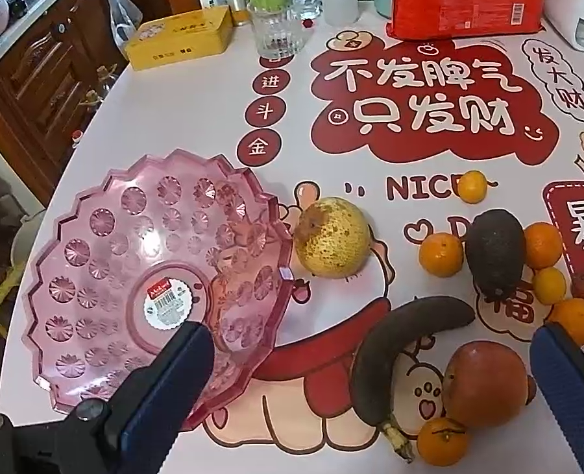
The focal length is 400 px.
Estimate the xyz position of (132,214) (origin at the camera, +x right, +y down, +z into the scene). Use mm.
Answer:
(-173, -21, 406)

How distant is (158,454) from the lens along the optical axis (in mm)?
81

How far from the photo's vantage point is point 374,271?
0.365 m

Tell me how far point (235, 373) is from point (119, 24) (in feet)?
5.927

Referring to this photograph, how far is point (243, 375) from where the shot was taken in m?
0.265

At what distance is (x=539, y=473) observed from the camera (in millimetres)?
237

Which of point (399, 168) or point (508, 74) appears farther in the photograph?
point (508, 74)

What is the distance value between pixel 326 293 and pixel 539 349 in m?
0.270

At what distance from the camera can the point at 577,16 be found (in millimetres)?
456

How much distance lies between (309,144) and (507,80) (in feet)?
1.026

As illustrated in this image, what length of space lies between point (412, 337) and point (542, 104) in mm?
390

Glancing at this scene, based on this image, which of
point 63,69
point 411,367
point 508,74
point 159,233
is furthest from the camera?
point 63,69

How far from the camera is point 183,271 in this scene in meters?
0.397

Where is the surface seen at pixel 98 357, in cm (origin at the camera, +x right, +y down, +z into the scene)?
(-18.8, 11.4, 33.6)

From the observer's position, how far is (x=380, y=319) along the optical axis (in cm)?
31.7

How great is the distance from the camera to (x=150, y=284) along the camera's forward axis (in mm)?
393

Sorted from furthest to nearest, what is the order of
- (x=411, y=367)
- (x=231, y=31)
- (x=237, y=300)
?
1. (x=231, y=31)
2. (x=237, y=300)
3. (x=411, y=367)

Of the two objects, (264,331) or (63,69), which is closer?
(264,331)

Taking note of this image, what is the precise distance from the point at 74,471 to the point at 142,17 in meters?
2.329

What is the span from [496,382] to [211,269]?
275 mm

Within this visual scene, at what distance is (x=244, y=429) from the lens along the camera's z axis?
307 millimetres

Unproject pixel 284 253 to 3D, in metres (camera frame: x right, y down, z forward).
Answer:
(-0.006, 0.013, 0.312)

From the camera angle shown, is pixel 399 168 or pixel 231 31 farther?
pixel 231 31
